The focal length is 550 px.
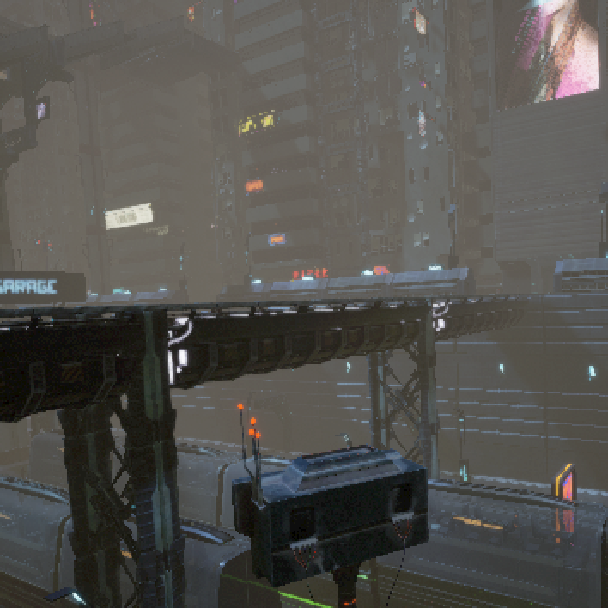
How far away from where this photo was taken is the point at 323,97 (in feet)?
185

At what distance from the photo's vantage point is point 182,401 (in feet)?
178

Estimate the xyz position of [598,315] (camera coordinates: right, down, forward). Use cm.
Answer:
(1739, 65, 3009)

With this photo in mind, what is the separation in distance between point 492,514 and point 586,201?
84.5 ft

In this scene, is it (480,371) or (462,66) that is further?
(462,66)

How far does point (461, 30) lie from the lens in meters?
56.7

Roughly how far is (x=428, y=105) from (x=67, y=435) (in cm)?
4572

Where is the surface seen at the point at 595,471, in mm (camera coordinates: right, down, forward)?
(17683, 10190, 30434)

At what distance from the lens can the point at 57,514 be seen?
2395cm

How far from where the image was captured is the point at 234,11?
202 feet

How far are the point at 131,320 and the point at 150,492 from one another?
12.8ft

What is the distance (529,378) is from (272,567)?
2941cm

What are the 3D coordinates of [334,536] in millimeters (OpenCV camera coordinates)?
(471, 3443, 7917)

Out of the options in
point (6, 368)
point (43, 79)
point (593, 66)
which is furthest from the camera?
point (593, 66)

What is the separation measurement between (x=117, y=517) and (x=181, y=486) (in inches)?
576

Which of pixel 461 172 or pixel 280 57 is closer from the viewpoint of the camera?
pixel 461 172

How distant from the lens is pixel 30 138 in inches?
1806

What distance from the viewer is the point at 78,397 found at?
37.7ft

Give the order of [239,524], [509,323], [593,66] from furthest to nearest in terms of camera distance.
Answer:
[593,66] > [509,323] > [239,524]

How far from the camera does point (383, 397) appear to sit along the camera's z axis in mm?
25100

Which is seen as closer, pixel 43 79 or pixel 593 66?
pixel 43 79

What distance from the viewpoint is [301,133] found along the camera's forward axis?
56908mm

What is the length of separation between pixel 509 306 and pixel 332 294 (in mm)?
16307
